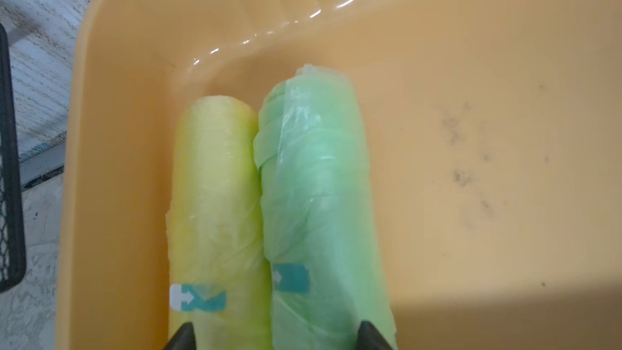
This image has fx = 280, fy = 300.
From the camera's view, the yellow roll near column 219, row 266 is located, with respect to the hand, on the left.
Horizontal side of the fingertips where the green roll near column 311, row 149 appears: right
Gripper direction (vertical, image) to get away from the green roll near column 311, row 149: down.
